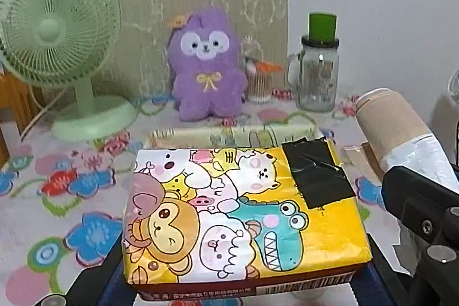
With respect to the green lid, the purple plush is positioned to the left in the frame.
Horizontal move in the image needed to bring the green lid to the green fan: left.
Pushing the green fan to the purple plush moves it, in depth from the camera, farther
